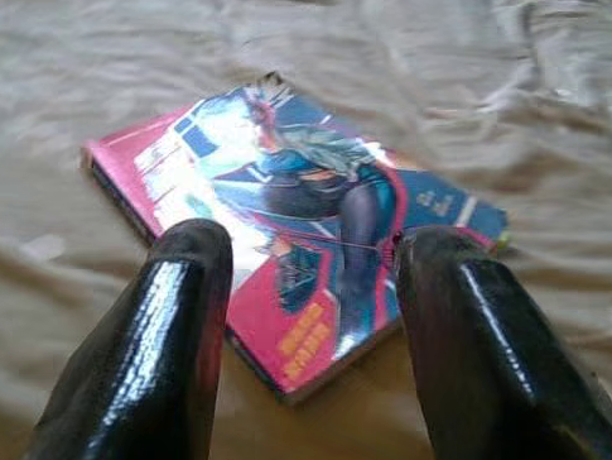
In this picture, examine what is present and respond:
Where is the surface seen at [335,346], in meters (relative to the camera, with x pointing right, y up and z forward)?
(0.011, -0.048, 0.206)

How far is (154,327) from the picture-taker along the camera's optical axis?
6.2 centimetres

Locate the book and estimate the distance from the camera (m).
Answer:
[295,235], 0.251 m

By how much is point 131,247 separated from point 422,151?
0.192m

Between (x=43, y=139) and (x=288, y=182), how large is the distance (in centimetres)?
16.7

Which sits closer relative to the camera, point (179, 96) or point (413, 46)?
point (179, 96)

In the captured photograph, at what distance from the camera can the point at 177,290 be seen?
0.068 metres

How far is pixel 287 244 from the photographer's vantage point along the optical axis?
0.246 m

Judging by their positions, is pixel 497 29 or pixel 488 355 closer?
pixel 488 355

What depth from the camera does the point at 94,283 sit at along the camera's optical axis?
23.8cm

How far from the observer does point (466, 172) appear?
31.6 centimetres

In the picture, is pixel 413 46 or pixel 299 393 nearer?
pixel 299 393

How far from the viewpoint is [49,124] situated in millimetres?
334

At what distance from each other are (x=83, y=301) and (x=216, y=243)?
171 millimetres

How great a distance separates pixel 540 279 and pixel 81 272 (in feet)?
0.749

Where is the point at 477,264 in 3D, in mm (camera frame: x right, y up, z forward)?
(25, -5, 75)

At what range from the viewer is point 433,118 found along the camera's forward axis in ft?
1.198

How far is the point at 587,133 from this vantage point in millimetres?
362
